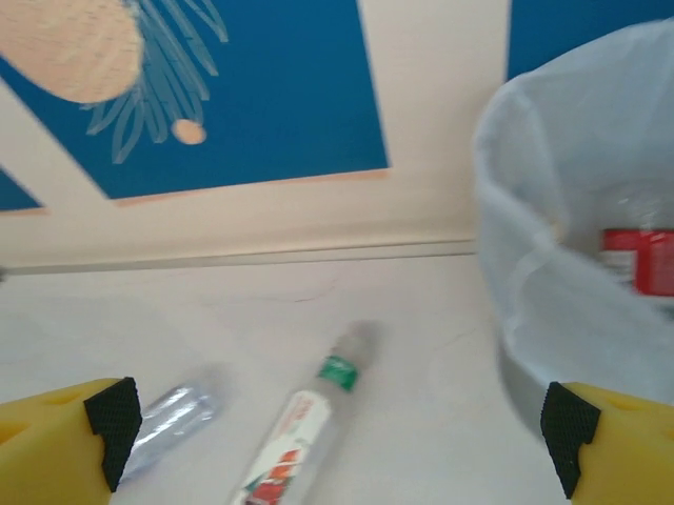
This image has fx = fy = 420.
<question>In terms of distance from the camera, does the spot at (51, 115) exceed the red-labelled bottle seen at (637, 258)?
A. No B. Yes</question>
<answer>B</answer>
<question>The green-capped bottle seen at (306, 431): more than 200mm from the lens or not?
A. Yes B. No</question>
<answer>A</answer>
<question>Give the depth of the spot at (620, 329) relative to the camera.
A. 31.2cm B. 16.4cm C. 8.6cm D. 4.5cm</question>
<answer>B</answer>
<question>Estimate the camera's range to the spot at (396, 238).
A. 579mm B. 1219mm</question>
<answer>A</answer>
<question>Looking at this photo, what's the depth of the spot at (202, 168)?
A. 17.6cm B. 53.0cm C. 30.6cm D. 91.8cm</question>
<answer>B</answer>
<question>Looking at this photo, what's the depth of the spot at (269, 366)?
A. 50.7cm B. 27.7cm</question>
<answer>A</answer>
